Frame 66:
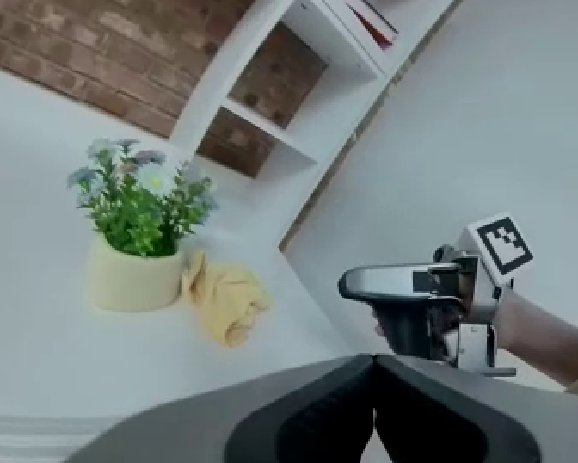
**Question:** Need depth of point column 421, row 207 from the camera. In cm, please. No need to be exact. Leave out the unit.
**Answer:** 73

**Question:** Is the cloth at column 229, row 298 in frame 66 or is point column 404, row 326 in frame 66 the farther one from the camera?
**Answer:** cloth at column 229, row 298 in frame 66

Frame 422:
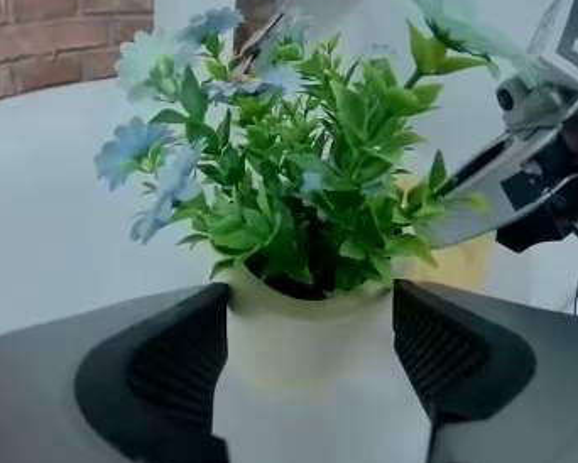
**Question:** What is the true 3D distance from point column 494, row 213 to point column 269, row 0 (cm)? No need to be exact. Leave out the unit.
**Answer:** 62

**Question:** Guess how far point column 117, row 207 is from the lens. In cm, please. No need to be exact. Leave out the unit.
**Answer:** 24

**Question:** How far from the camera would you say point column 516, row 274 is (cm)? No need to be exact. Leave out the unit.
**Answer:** 23

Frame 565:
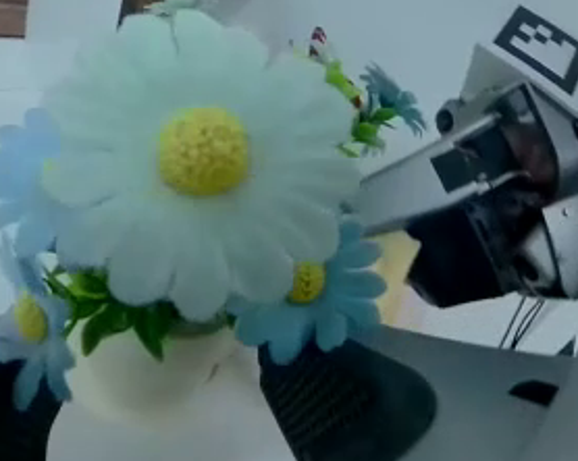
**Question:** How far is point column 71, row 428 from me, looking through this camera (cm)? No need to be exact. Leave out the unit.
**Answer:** 12

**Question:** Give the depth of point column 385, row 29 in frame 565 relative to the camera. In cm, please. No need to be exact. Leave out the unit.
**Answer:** 38

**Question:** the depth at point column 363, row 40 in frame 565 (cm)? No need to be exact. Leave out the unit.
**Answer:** 39

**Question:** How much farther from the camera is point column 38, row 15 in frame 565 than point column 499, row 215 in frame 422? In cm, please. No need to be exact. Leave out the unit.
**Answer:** 13

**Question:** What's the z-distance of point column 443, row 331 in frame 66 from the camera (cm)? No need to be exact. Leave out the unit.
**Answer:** 22

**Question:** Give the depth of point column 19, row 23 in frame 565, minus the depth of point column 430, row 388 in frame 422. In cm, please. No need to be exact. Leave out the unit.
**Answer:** 23

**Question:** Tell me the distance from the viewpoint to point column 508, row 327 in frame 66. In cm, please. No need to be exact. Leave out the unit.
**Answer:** 19

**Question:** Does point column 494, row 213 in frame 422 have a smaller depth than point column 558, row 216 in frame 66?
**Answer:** yes

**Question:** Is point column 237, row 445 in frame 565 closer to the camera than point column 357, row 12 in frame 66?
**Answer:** yes

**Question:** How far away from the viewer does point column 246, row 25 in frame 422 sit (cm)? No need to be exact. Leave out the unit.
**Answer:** 49

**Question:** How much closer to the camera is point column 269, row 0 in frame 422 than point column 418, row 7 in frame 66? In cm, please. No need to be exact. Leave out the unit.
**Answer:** 7

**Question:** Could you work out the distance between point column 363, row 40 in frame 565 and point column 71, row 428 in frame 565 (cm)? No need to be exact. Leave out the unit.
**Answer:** 49

